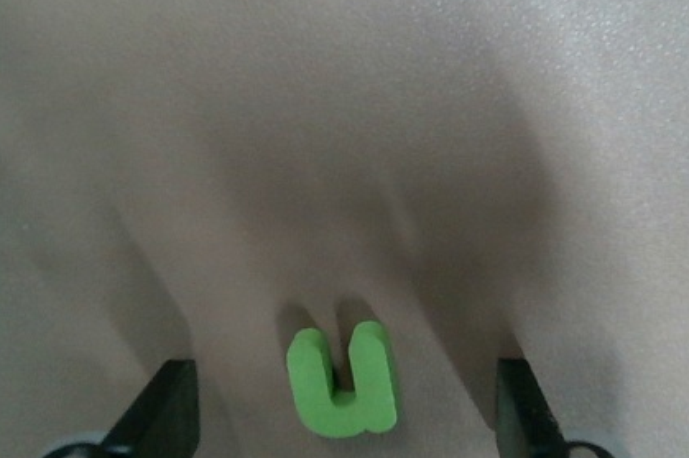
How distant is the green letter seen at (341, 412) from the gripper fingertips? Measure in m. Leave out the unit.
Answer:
0.015
